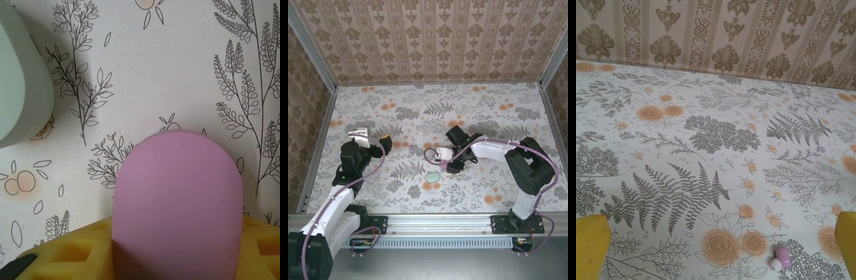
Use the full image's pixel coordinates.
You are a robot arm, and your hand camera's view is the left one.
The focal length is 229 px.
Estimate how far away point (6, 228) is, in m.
0.09
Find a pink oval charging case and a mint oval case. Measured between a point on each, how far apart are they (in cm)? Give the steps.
Pink oval charging case: at (176, 204), depth ~ 6.7 cm
Mint oval case: at (9, 76), depth ~ 6.7 cm
Difference across the image ~ 6.3 cm
Depth difference = 6.7 - 6.7 = 0.0 cm
Straight-line distance = sqrt(difference across the image**2 + depth difference**2) = sqrt(6.3**2 + 0.0**2) = 6.3 cm
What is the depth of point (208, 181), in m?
0.07
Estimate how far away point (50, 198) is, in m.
0.09
